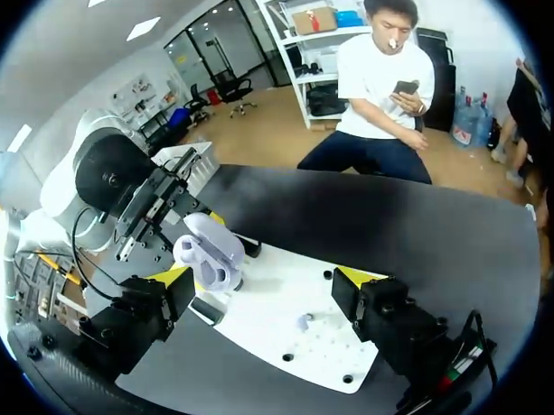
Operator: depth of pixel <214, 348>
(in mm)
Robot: approximately 218 millimeters
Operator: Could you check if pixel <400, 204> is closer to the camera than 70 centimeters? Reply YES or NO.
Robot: YES
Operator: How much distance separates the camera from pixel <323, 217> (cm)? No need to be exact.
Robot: approximately 31 centimeters
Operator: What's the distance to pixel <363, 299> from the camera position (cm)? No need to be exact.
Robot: approximately 7 centimeters
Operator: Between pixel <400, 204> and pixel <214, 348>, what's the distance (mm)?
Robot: approximately 370 millimeters
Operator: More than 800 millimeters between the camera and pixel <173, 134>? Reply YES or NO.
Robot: YES
